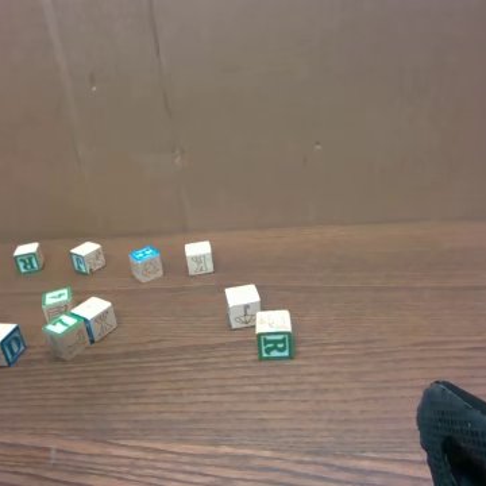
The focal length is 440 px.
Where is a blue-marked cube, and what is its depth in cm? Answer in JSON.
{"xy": [0, 344], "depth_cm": 41.1}
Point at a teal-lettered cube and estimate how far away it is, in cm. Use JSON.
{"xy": [273, 319], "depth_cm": 38.6}
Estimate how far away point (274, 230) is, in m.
0.63
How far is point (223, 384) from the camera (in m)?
0.36
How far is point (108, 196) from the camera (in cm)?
67.2
